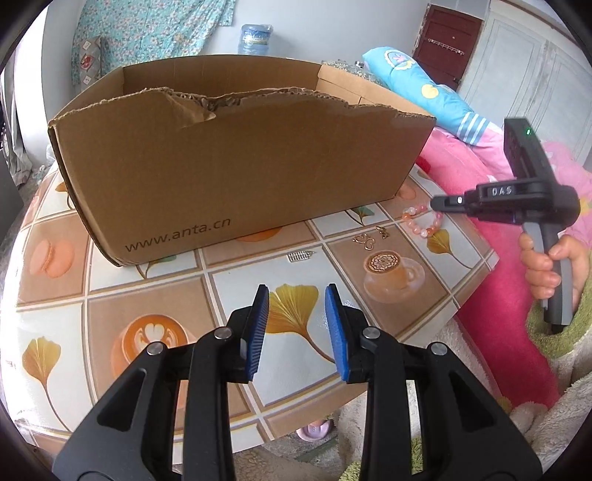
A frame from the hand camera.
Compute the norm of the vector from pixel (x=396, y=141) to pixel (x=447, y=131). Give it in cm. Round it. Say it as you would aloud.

Sixty centimetres.

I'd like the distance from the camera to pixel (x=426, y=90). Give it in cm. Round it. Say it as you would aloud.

Fifty-two centimetres.

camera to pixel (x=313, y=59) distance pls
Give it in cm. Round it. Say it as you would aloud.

One hundred seventy-one centimetres.

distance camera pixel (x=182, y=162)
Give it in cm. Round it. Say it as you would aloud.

Ten centimetres.

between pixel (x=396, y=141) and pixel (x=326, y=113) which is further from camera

Pixel (x=396, y=141).

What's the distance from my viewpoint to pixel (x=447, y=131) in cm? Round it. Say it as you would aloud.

Fifty-five centimetres.

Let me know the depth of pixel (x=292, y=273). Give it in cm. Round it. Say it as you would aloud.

Sixteen centimetres.

